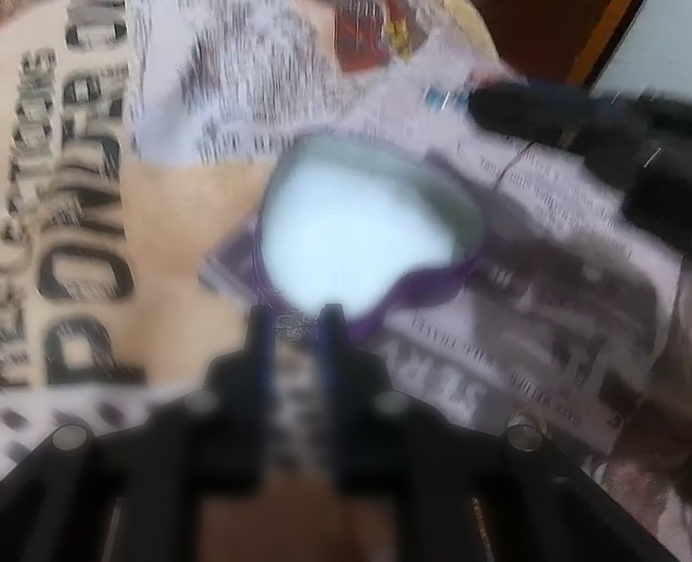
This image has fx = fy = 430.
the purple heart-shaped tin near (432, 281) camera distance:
6.9 inches.
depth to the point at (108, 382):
5.1 inches.
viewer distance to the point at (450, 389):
6.9 inches.
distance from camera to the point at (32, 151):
6.8 inches.
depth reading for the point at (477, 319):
7.7 inches.
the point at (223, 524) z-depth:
4.5 inches.
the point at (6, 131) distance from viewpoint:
6.6 inches.
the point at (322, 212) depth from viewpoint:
7.3 inches.
